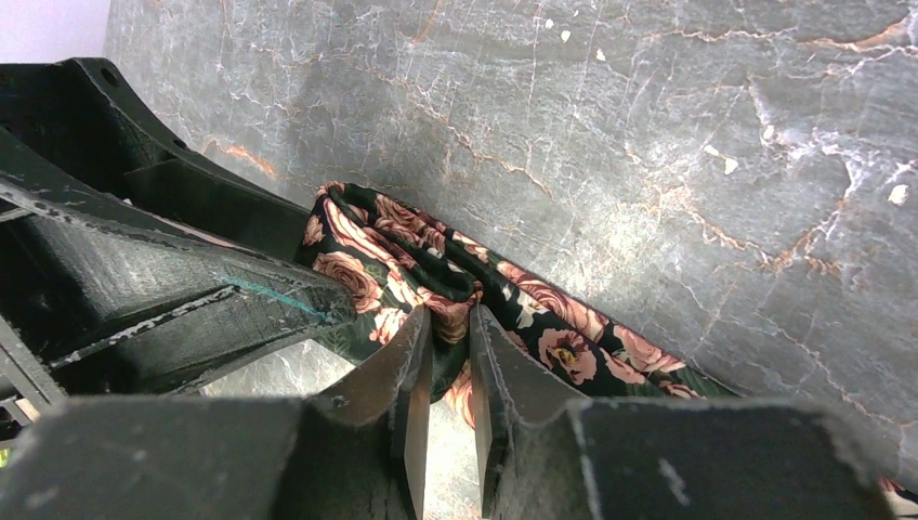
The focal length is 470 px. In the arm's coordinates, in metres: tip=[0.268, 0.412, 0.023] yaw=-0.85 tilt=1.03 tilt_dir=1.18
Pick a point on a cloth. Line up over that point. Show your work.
Cloth: pixel (406, 262)
Spot straight below the gripper: (479, 309)
Error right in the picture ~ -0.011 m
Error up in the picture ~ 0.016 m
Picture right, in the arm's axes = (cos(yaw), sin(yaw)) = (cos(-0.85), sin(-0.85)) = (0.660, -0.751)
Picture up, in the arm's axes = (-sin(yaw), cos(yaw)) = (0.751, 0.660)
Move = error right * picture right + error up * picture up = -0.011 * (0.660, -0.751) + 0.016 * (0.751, 0.660) = (0.005, 0.019) m
New position = tip + move = (0.268, 0.412) + (0.005, 0.019) = (0.273, 0.431) m
Distance to move = sqrt(0.005**2 + 0.019**2) = 0.01965 m
Lined up before the move (within 0.02 m)? 0.01965 < 0.02, so yes
